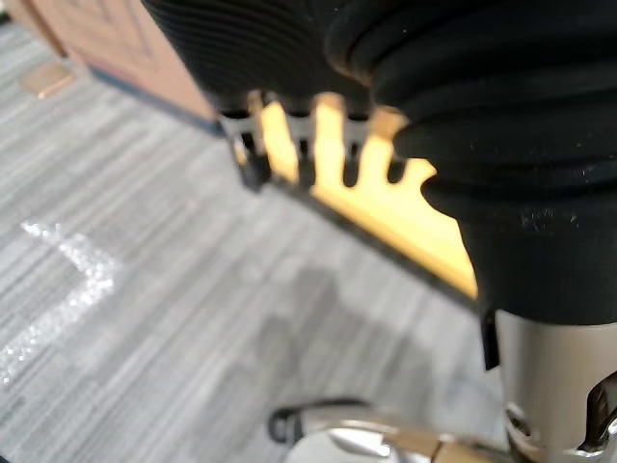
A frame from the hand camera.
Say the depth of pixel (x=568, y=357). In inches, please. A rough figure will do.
3 in.

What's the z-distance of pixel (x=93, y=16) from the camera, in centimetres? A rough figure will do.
Depth: 62 cm.

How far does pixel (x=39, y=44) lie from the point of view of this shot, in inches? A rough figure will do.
Roughly 35 in.

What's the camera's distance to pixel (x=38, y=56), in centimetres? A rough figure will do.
87 cm.

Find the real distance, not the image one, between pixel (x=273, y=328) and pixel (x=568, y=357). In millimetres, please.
Roughly 516 mm.

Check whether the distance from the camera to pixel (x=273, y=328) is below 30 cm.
No.

